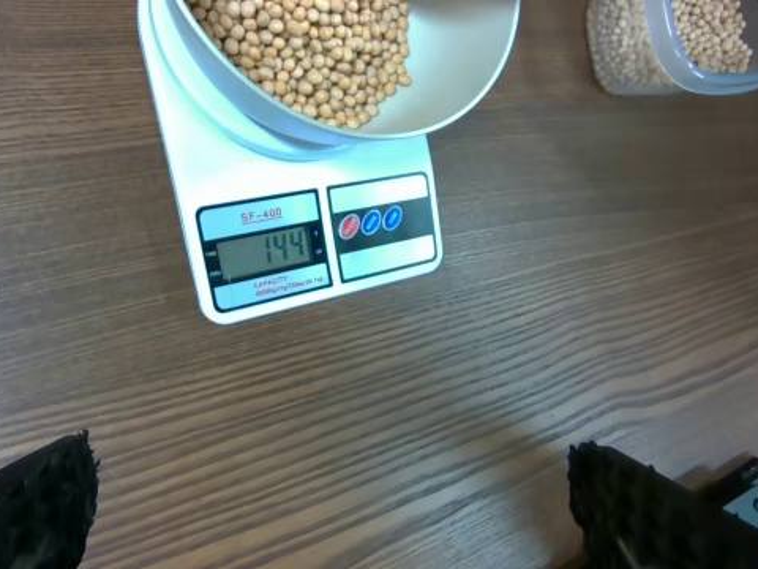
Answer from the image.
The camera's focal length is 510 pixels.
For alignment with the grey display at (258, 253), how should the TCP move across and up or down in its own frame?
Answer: You'd move 4.6 cm to the left and 3.3 cm down.
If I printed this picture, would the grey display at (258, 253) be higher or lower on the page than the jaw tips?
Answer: The grey display at (258, 253) is higher in the picture.
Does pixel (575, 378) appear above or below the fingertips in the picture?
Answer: Pixel (575, 378) appears above the fingertips in the picture.
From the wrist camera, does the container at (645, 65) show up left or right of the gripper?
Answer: Right for the container at (645, 65).
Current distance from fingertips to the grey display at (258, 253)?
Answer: Looks like 19.0 cm.
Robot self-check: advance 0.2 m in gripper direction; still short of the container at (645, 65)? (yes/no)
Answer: yes
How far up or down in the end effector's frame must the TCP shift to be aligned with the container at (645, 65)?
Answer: In the gripper frame, the vertical correction needed to align with the container at (645, 65) is 5.4 cm up.
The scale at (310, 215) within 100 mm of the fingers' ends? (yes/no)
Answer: no
